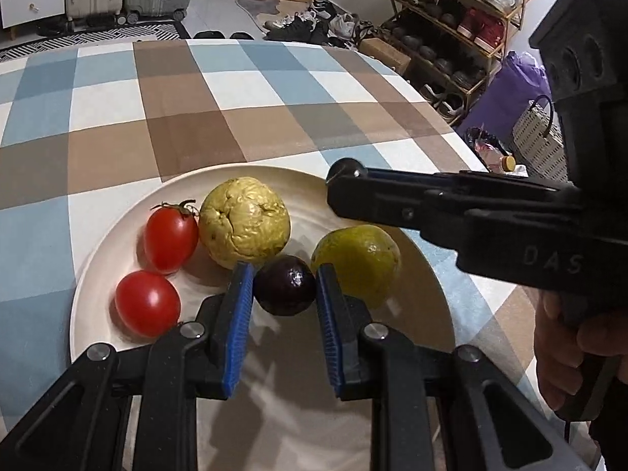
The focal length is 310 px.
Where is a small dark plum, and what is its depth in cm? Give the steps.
Position in the image: (284, 286)
Opposite edges: (266, 262), (303, 310)
Size in the image = √((303 - 266)² + (310 - 262)²) = 61 px
Physical size ≈ 2.6 cm
Depth = focal length × physical size / size in the image = 310 × 2.6 / 61 = 13.2 cm
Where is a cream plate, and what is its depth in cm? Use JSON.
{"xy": [100, 279], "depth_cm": 14.3}
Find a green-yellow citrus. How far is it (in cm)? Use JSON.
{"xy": [361, 263], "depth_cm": 16.2}
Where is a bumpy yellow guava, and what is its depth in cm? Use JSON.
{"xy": [245, 223], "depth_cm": 15.9}
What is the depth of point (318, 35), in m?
1.72
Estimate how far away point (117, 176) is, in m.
0.21
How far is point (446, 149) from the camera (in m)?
0.38
